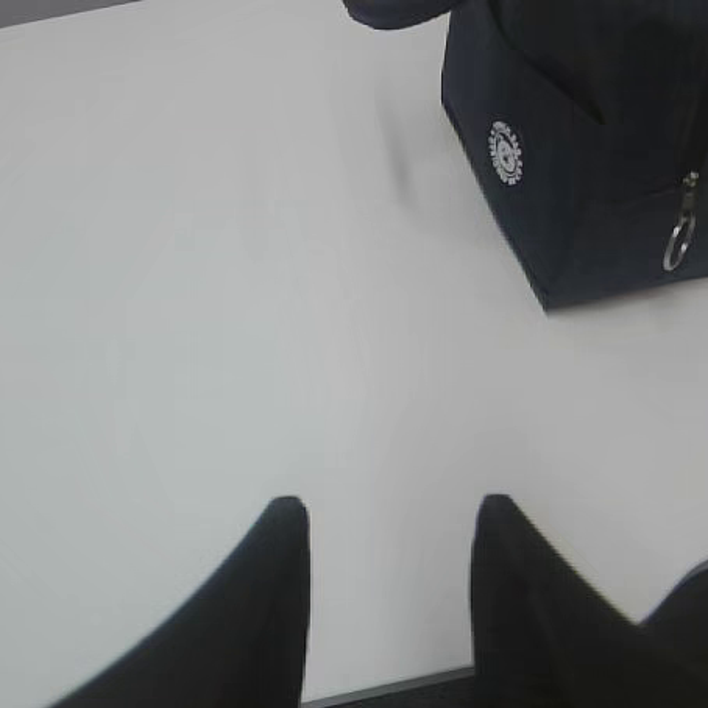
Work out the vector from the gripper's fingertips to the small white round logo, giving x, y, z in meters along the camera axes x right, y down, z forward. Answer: [0.067, -0.145, 0.291]
